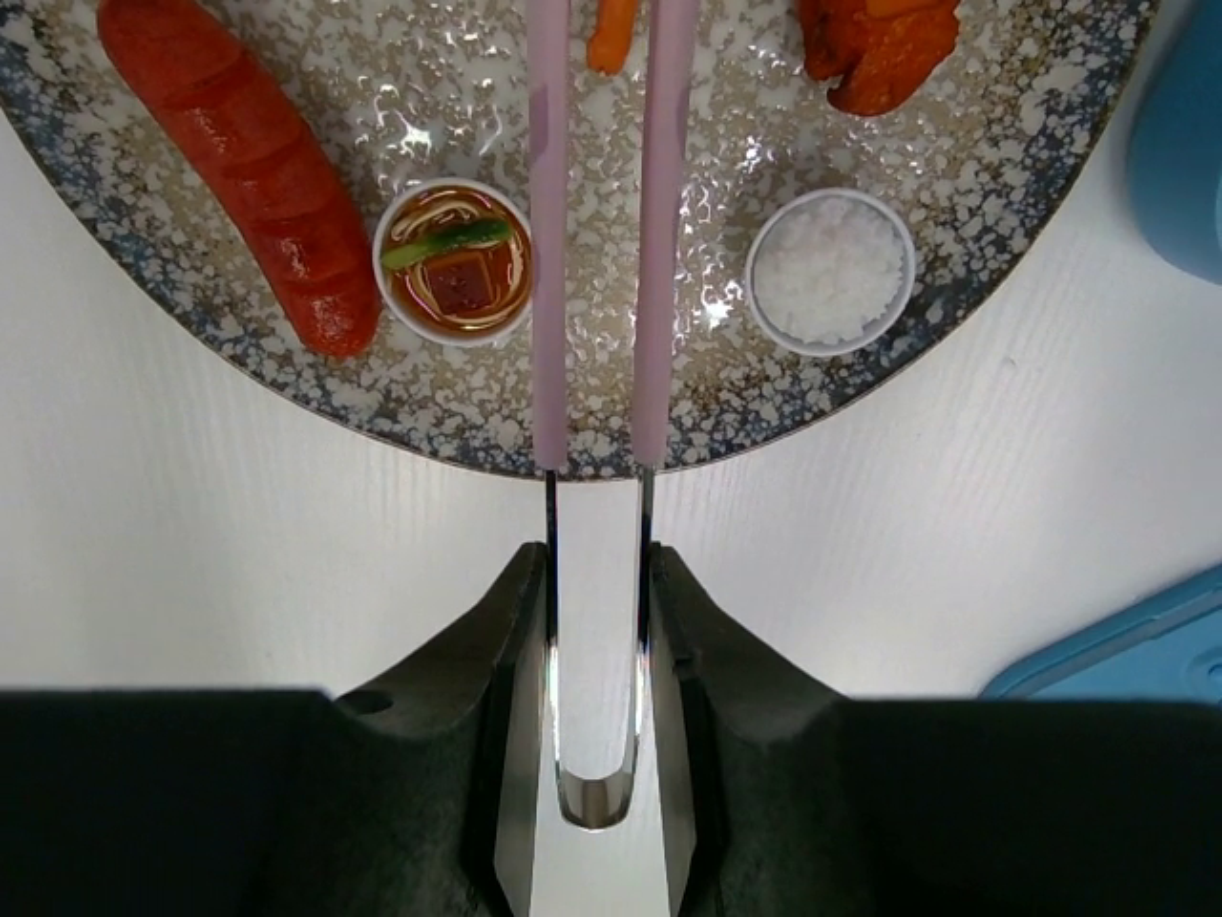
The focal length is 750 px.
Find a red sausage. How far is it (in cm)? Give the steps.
Pixel: (239, 172)
Edges: (210, 190), (306, 125)
Size in pixels = sqrt((306 - 210)**2 + (190 - 125)**2) = 116 px
Physical size ~ 2.8 cm
Depth = focal length * physical size / size in pixels = 750 * 2.8 / 116 = 18.1 cm
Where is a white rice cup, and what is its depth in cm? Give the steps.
Pixel: (829, 270)
Edges: (745, 272), (915, 272)
Size in pixels = 915 - 745 = 170 px
Physical size ~ 4.3 cm
Depth = focal length * physical size / size in pixels = 750 * 4.3 / 170 = 19.0 cm
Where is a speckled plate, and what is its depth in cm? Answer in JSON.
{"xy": [993, 211], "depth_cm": 19.5}
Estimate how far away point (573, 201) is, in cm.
20.1
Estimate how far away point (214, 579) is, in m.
0.27
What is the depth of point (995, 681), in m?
0.30
